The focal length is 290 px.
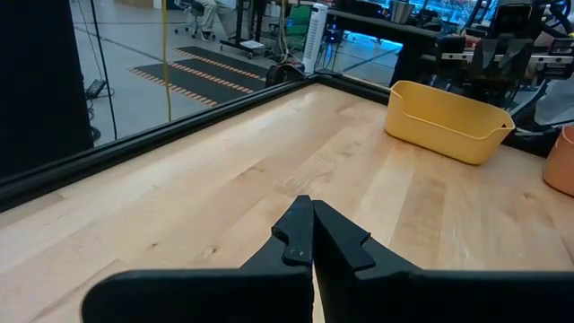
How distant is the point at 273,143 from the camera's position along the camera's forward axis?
42.2 cm

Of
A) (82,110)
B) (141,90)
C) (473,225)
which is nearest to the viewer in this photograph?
(473,225)

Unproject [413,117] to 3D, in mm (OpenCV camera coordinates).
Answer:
(212, -80, 497)

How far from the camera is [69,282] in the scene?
20.3cm

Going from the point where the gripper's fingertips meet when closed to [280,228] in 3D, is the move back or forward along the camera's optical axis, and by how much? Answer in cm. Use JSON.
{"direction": "back", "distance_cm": 2.9}

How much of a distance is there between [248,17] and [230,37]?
14.56 inches

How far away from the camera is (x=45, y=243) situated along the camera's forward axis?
0.225m

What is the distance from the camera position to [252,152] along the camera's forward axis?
0.388 metres

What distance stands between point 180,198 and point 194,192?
17mm

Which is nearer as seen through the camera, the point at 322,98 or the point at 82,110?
the point at 322,98

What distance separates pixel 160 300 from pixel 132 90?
2.847 metres

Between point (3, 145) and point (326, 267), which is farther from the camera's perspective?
point (3, 145)

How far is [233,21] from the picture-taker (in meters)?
3.927

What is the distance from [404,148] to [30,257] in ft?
1.576

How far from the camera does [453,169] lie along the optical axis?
45.1 cm

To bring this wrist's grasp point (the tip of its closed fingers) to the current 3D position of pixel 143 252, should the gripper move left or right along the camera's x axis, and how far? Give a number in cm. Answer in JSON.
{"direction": "left", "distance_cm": 12.8}

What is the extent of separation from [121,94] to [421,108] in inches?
96.90

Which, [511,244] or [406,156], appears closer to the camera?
[511,244]

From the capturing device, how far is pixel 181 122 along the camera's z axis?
1.336 ft

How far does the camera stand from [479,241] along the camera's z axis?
1.038ft

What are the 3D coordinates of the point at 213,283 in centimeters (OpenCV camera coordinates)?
(-0.9, 1.4, 3.5)

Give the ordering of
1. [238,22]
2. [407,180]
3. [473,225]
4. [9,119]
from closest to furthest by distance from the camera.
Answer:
[473,225]
[407,180]
[9,119]
[238,22]

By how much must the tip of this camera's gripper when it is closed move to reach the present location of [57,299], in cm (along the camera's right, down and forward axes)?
(-16.5, 7.1, 8.3)

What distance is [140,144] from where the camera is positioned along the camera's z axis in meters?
0.349

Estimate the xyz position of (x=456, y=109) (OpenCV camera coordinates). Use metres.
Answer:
(0.330, -0.108, 0.571)

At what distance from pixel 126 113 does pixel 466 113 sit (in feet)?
7.299

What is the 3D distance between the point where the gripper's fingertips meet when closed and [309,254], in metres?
0.043
